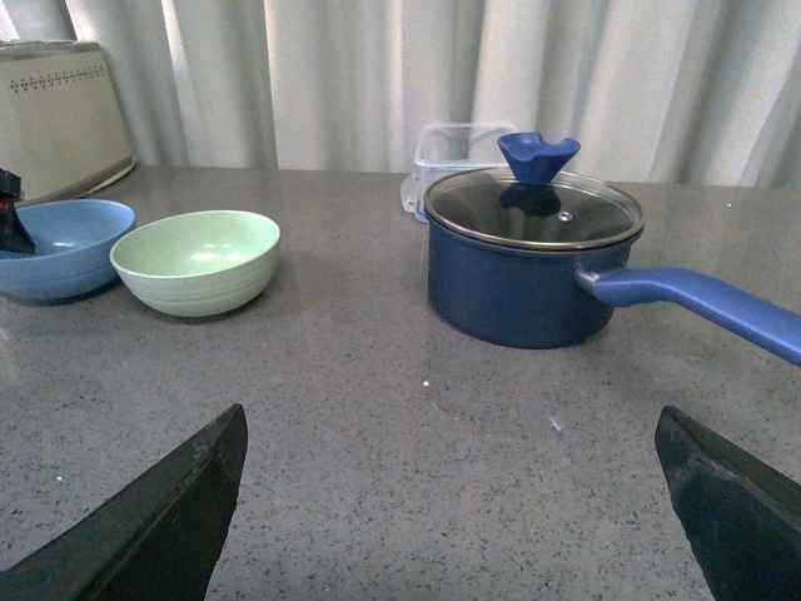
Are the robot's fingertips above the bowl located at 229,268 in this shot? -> Nope.
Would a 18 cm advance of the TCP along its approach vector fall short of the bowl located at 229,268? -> Yep.
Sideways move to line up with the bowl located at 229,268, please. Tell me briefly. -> Estimate: 13.6 cm left.
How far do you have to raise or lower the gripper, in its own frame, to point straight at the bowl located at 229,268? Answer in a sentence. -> It's 9.1 cm down in the gripper's frame.
